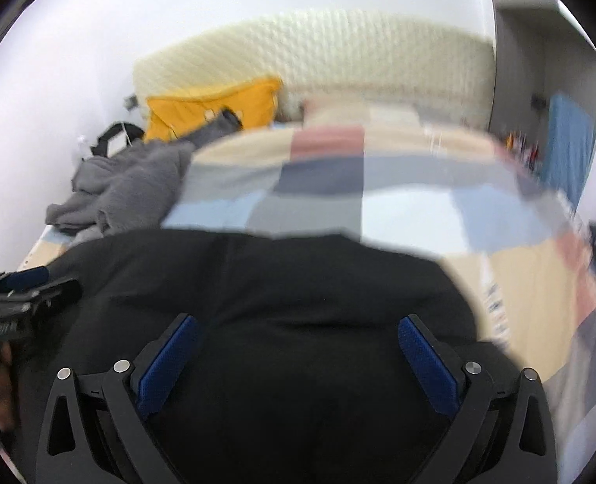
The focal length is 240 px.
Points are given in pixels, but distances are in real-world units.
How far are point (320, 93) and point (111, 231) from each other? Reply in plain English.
Around 86.4 cm.
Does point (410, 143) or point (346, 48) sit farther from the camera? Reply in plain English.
Point (346, 48) lies farther out.
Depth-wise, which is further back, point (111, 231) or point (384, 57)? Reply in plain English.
Point (384, 57) sits farther back.
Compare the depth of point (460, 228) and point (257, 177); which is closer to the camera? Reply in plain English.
Point (460, 228) is nearer the lens.
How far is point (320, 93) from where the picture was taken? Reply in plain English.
Approximately 82.9 cm.
